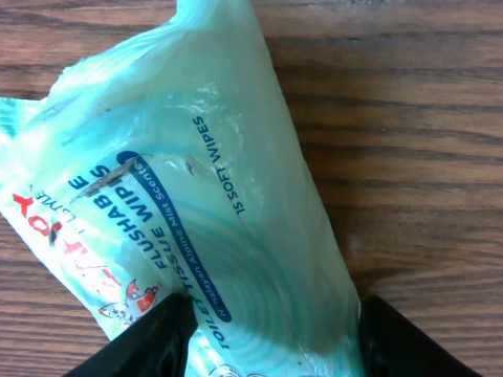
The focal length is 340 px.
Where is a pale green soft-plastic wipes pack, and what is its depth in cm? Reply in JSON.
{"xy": [139, 171], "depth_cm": 7.6}
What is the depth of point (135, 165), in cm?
7.6
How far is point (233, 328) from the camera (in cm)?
9.0
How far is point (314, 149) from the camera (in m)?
0.092
